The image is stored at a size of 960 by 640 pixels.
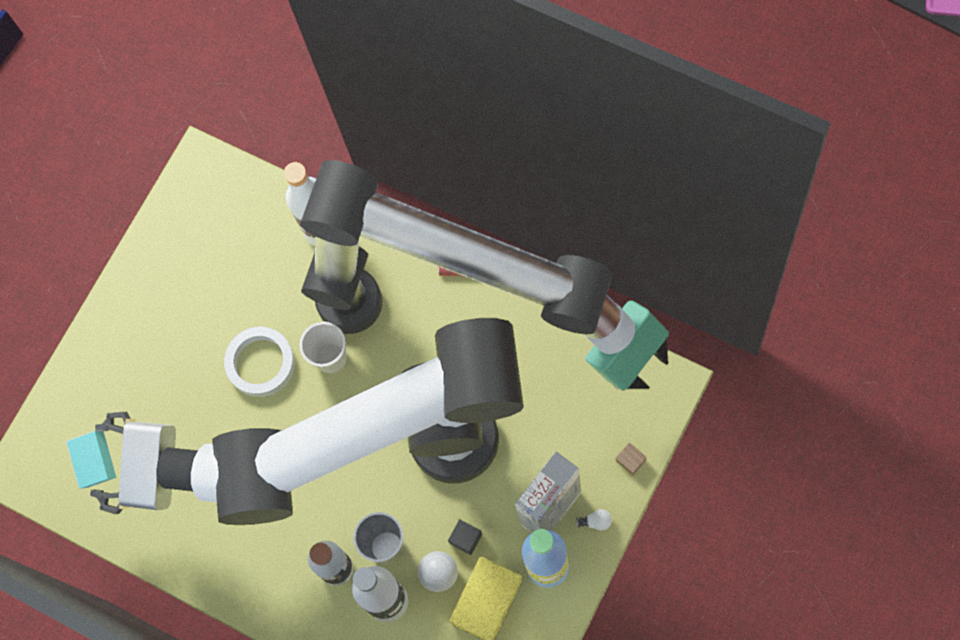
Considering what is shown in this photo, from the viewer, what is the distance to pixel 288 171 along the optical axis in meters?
2.329

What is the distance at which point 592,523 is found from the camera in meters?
2.361

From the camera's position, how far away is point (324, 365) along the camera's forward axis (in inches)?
94.65

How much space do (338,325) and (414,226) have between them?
440mm

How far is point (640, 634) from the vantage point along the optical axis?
3.182m

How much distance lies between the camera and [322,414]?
7.049 ft

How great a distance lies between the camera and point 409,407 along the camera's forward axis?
2.086 meters

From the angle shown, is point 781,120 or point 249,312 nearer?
point 781,120

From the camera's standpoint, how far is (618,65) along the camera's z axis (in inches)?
93.39

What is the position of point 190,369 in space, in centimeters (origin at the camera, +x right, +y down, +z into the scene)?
(-43.7, 7.5, 249.9)

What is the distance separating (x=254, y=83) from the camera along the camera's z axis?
3.584m

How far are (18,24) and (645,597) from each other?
1855 millimetres

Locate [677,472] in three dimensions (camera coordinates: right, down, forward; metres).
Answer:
(0.390, 0.301, 3.267)

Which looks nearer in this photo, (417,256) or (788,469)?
(417,256)

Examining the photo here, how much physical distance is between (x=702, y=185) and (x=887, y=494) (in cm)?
92.1

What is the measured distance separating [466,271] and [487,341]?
10.8 centimetres

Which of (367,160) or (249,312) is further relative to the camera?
(367,160)
